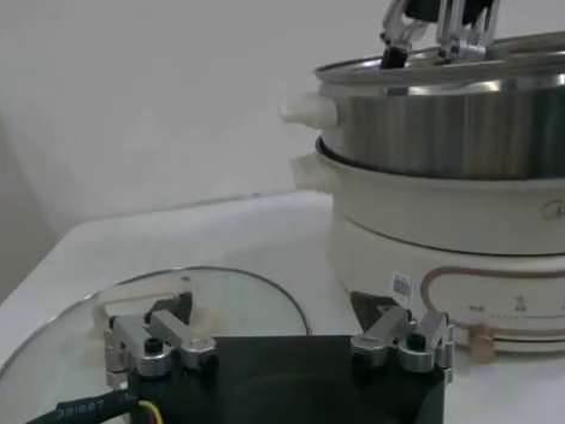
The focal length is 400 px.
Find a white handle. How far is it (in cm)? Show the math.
Position in the image: (311, 110)
Edges: (280, 111), (336, 111)
Span in pixels = 336 − 280 = 56 px
True span ≈ 4.9 cm
Distance from the camera = focal length × true span ÷ span in pixels = 400 × 4.9 ÷ 56 = 35.0 cm
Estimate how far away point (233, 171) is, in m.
0.694
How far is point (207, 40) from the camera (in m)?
0.616
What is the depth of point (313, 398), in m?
0.134
